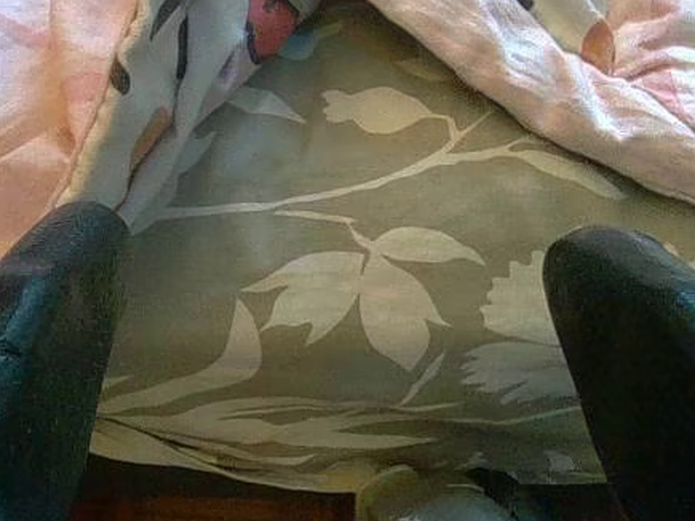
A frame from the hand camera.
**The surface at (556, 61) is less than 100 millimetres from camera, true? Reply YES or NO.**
NO.

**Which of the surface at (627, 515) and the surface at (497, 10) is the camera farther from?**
The surface at (497, 10).

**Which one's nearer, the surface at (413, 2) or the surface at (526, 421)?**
The surface at (413, 2).

